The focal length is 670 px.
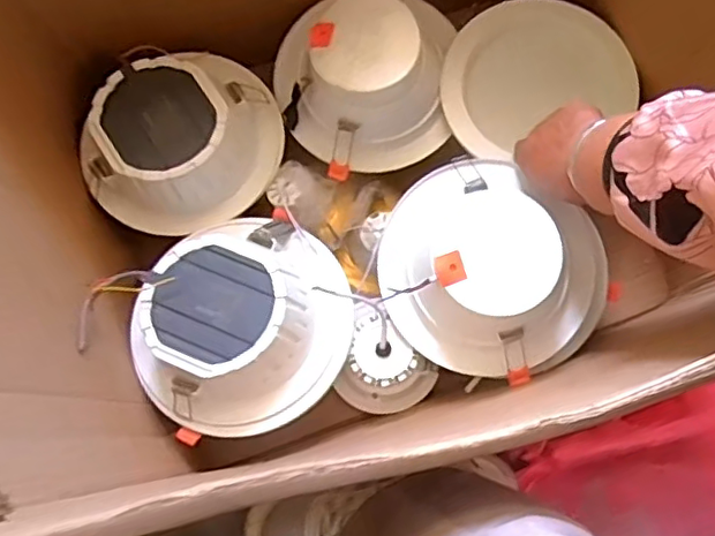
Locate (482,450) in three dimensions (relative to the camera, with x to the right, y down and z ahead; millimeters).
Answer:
(54, 78, 278)

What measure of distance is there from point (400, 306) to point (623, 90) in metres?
0.302

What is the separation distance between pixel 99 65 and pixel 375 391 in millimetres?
392

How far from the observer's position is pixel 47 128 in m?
0.596

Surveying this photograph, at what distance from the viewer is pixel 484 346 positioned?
21.37 inches

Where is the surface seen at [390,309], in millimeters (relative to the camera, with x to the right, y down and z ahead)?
(30, 35, 566)

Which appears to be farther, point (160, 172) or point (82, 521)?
point (160, 172)

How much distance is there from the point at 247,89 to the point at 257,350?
0.255 meters

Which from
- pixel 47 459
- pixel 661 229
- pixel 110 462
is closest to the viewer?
pixel 661 229

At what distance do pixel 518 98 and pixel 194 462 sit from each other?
1.448 ft

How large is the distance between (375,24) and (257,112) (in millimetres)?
137

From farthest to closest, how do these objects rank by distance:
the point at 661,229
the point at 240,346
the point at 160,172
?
the point at 160,172, the point at 240,346, the point at 661,229

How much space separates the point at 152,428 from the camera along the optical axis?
563 mm

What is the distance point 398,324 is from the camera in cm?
56.8

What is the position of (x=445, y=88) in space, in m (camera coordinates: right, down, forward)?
(0.085, -0.171, 0.629)

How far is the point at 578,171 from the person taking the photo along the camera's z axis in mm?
475

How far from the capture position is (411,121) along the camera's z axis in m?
0.624

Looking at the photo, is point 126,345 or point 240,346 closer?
point 240,346

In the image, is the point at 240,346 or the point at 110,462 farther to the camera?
the point at 240,346

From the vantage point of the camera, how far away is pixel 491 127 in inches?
24.87

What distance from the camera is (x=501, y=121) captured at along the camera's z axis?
2.072ft

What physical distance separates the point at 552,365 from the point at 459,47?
1.035ft

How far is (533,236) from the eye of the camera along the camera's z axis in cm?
49.9
